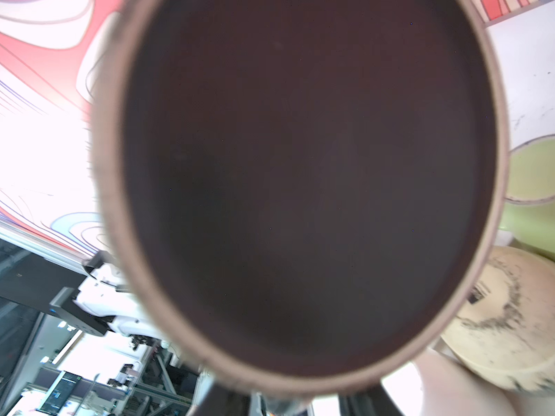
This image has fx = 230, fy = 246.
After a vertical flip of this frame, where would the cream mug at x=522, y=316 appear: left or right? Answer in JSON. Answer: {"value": "right"}
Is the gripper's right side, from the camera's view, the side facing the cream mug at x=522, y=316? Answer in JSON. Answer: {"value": "yes"}
